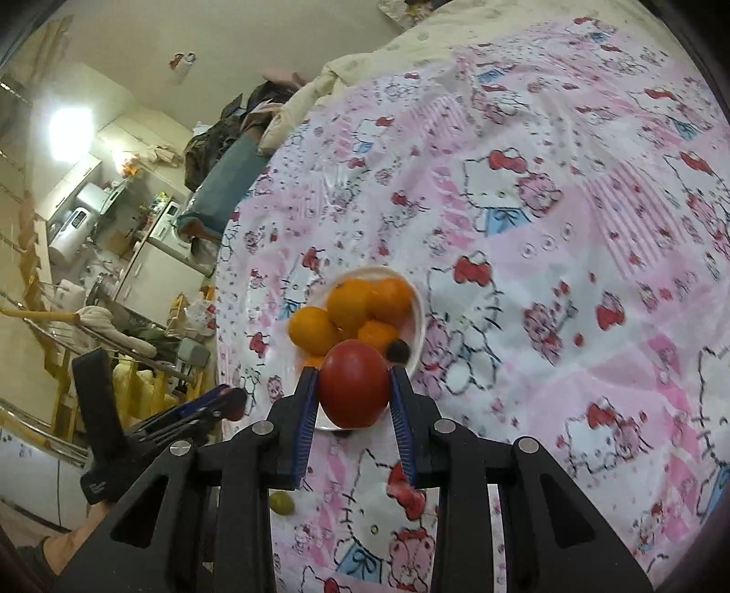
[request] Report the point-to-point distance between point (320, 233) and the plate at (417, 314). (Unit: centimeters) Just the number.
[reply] 27.2
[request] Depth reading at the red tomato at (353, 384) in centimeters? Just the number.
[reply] 10.7
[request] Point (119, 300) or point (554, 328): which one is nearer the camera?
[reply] point (554, 328)
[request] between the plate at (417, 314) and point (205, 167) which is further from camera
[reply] point (205, 167)
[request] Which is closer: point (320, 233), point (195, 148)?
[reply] point (320, 233)
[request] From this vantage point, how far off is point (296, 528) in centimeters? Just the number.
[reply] 23.7
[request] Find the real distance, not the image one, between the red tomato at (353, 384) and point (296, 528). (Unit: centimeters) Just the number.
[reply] 26.5
